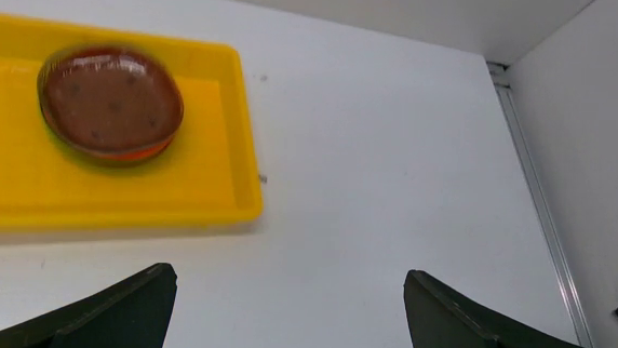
Query: Where along the depth axis is the orange plate at (22, 179), counting from the camera? Answer in m.
Result: 0.456
Query: Where is the orange plate at (22, 179) left-right relative to the gripper fingers, and how far? Answer in m.
Result: left 0.303
